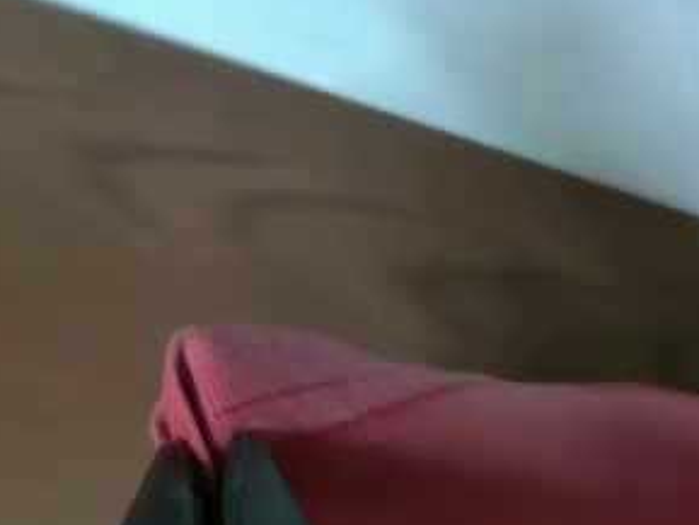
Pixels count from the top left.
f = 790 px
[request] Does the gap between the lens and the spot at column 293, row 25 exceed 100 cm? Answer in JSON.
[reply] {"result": false}
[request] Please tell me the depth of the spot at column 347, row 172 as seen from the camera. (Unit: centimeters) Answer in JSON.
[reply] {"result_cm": 47.4}
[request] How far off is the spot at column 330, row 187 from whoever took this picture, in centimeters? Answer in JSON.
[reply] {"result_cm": 46.8}
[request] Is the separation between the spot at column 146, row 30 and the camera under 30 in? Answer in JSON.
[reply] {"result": true}
